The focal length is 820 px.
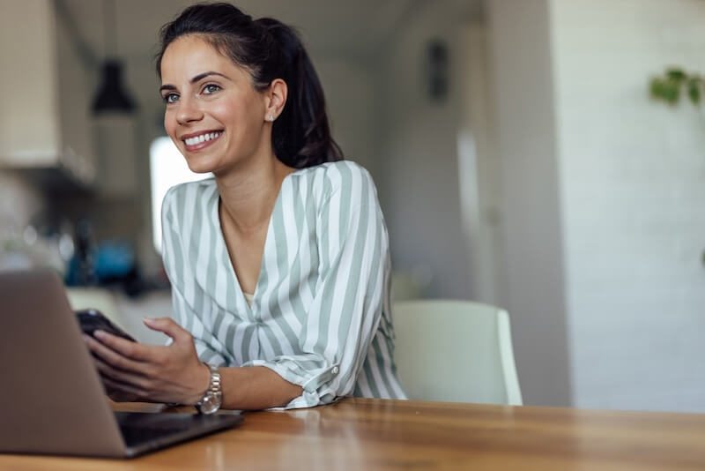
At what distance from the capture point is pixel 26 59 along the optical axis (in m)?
4.12

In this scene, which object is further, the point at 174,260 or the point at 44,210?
the point at 44,210

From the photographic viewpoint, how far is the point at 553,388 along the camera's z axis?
3.02 metres

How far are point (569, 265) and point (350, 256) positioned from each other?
174cm

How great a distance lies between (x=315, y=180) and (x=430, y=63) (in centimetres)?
446

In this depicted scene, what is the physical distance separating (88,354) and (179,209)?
82 centimetres

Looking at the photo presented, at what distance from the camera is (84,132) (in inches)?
226

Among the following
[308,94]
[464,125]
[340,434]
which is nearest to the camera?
[340,434]

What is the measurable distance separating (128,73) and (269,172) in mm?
7021

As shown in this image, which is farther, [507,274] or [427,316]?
[507,274]

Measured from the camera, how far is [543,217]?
307cm

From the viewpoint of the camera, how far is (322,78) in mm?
8180

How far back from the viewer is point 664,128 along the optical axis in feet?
9.77

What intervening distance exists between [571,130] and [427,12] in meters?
3.30

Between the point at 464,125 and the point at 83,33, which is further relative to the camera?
the point at 83,33

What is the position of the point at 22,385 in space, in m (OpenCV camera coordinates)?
(-0.35, 0.16, 0.86)

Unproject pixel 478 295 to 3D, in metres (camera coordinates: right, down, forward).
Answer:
(0.76, 0.37, 4.98)

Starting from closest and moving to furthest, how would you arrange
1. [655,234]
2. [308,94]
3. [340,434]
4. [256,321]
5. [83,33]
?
[340,434] < [256,321] < [308,94] < [655,234] < [83,33]

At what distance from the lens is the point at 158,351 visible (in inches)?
40.4

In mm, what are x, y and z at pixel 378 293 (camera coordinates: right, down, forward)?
(42, 94, 1344)

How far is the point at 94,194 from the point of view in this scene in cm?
784

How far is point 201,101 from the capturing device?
4.77ft

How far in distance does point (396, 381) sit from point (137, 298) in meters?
2.84
